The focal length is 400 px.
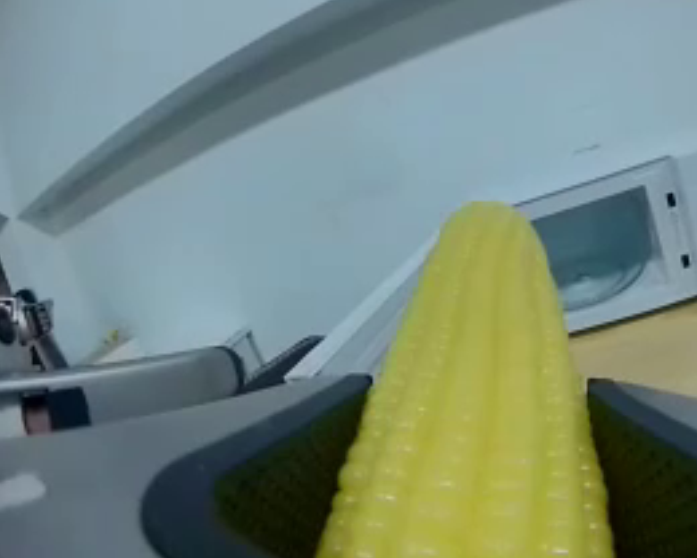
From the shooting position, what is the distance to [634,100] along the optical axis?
0.678 meters

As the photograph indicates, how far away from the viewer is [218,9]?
922 millimetres

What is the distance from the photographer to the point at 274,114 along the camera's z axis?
113.4 cm

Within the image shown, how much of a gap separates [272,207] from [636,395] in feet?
4.044

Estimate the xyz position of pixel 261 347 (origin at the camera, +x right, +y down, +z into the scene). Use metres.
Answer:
(-0.308, 0.241, 1.508)

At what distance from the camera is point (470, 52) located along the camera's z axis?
0.817 m

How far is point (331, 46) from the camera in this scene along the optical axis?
0.979m

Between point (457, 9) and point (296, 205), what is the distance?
70.3cm

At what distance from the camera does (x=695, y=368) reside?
402 mm

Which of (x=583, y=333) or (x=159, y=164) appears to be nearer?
(x=583, y=333)

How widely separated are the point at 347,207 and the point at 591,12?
2.643 ft

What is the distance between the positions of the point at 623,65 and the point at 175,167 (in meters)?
1.412

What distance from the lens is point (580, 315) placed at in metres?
0.593

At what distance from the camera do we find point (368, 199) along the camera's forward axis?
3.575 feet

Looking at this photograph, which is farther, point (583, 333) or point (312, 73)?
point (312, 73)

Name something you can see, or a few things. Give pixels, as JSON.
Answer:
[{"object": "corn", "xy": [462, 457]}]

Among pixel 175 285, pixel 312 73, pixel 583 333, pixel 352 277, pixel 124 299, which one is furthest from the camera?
pixel 124 299

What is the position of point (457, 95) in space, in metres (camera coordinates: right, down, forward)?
(0.243, -0.435, 0.872)
